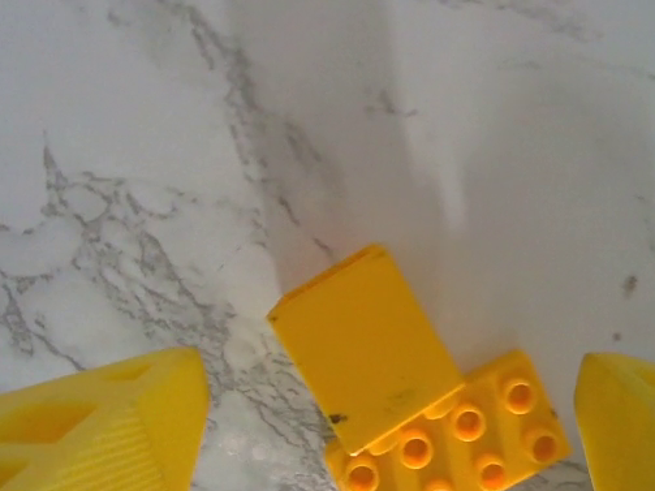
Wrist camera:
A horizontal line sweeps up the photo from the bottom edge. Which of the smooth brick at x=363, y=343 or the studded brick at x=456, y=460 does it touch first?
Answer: The studded brick
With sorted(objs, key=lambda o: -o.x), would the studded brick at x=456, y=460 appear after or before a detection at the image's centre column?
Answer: Before
